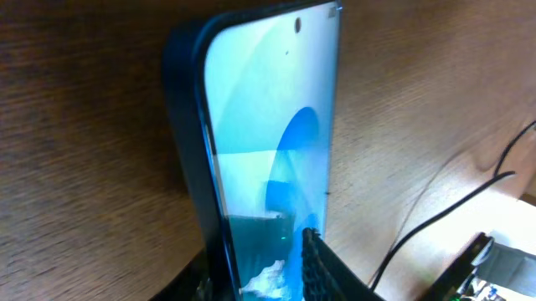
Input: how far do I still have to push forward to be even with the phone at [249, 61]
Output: That'd be 5 millimetres.
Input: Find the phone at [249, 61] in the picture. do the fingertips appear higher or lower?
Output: The fingertips are lower in the picture.
